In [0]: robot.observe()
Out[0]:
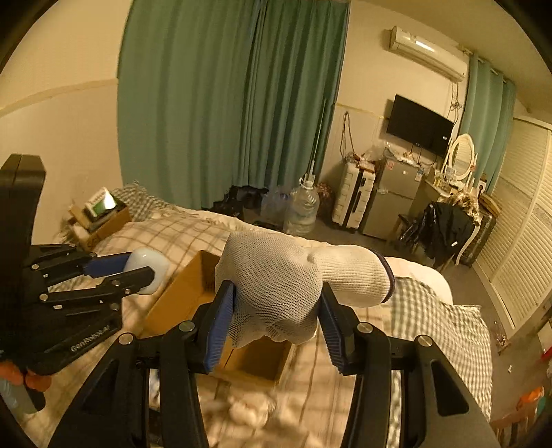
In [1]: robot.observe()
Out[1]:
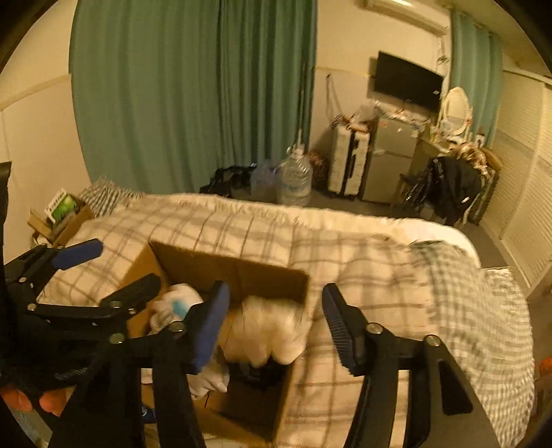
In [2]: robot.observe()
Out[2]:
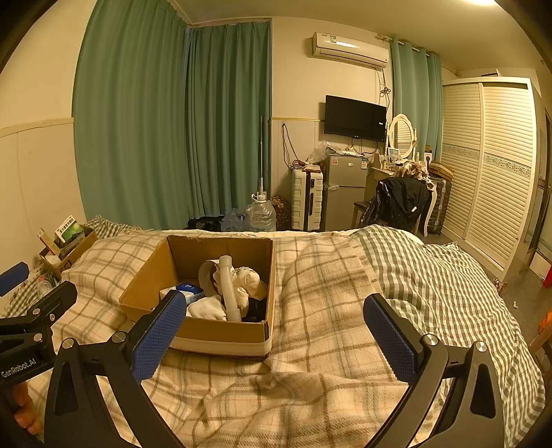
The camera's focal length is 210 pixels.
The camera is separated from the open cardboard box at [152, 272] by 32.9 cm.
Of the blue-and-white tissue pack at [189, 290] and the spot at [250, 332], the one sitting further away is the blue-and-white tissue pack at [189, 290].
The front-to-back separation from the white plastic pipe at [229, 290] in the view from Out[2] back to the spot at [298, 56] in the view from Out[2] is 141.8 cm.
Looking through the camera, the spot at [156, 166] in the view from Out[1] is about 114.4 cm away.
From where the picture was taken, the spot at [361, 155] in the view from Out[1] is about 155.0 cm away.
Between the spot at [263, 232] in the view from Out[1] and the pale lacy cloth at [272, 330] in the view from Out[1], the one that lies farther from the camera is the spot at [263, 232] in the view from Out[1].
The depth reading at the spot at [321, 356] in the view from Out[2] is 24.1 cm.
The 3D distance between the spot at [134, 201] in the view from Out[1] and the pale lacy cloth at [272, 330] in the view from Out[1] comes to 56.2 cm.
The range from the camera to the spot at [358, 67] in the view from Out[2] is 175.6 cm.
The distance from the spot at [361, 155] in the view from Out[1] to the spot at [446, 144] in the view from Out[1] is 96.0 cm.
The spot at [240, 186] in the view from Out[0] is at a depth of 242.2 cm.
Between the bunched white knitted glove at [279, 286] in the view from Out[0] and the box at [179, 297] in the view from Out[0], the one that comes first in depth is the bunched white knitted glove.
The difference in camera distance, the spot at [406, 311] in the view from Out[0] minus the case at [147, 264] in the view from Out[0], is 18.8 cm.
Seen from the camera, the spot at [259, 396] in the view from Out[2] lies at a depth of 20.8 cm.
